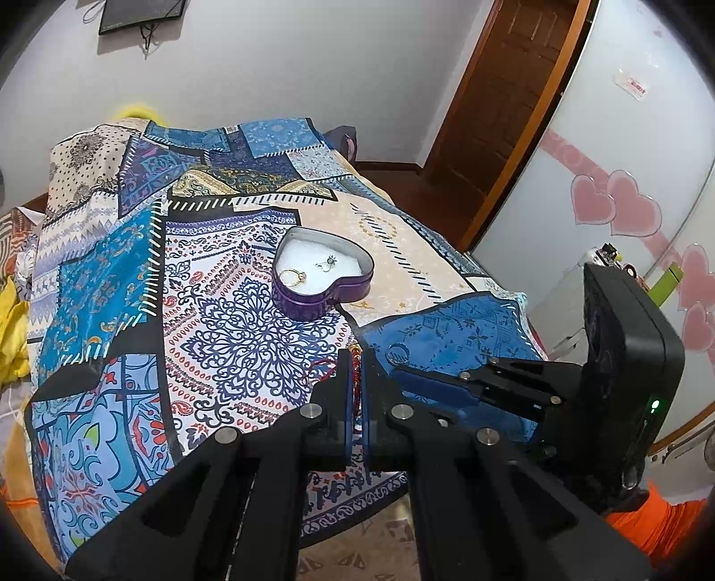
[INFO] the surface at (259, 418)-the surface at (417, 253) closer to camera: the surface at (259, 418)
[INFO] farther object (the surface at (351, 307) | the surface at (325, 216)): the surface at (325, 216)
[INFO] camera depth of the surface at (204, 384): 16 centimetres
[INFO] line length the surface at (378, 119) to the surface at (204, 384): 192 centimetres
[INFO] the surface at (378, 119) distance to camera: 163 centimetres
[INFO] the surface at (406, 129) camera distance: 183 centimetres
